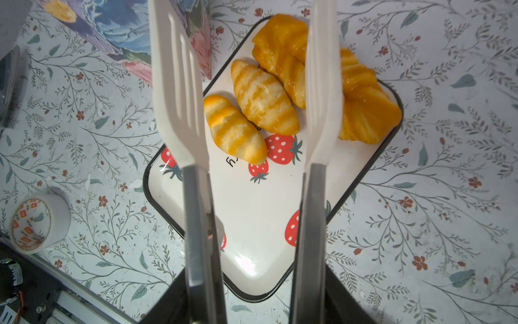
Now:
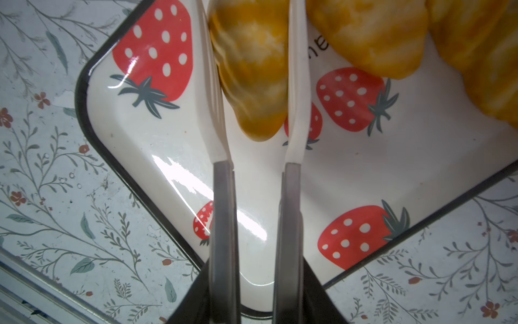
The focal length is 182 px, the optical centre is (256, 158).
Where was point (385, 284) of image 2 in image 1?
[339, 259]
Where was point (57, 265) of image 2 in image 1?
[123, 295]
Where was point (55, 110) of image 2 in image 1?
[129, 190]
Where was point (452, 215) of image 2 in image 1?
[361, 199]
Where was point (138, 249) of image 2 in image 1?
[174, 270]
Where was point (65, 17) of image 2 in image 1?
[138, 144]
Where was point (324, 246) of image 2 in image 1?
[290, 238]
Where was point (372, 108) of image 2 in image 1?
[291, 150]
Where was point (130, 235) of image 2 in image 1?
[170, 260]
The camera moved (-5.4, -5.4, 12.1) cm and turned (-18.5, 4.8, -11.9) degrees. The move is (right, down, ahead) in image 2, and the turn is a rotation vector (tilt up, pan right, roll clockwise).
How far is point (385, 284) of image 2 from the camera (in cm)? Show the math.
In image 1: (339, 259)
Lens distortion: small, but non-square pixels can throw off triangulation
Depth ≈ 18.1 cm
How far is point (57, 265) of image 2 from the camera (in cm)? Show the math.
In image 1: (123, 295)
Lens distortion: small, but non-square pixels can throw off triangulation
Depth ≈ 20.2 cm
